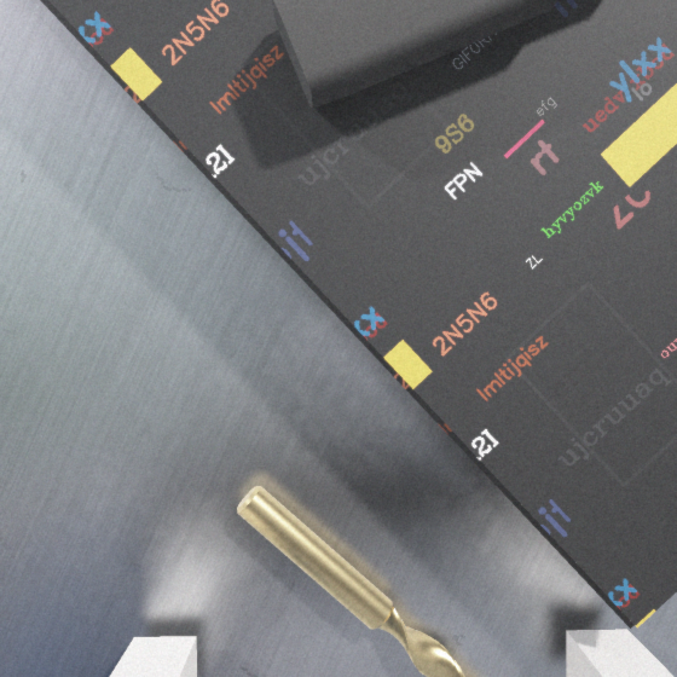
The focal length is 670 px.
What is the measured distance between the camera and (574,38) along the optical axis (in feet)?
0.363

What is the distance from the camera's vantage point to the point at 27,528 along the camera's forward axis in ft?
0.437

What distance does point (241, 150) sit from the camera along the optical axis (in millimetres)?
110

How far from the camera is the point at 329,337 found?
0.132m

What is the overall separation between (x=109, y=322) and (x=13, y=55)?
53 mm

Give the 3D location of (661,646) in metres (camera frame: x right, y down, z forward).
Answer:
(0.067, 0.063, 0.139)

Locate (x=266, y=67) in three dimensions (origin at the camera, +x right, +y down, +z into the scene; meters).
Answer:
(-0.012, -0.044, 0.109)

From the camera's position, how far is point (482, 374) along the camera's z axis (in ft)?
0.374

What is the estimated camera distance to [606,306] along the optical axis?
0.374ft

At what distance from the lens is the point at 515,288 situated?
0.371ft

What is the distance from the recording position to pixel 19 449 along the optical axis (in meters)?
0.132

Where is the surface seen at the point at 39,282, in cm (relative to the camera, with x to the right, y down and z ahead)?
(-5.8, -1.1, 13.0)

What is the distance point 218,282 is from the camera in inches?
5.16
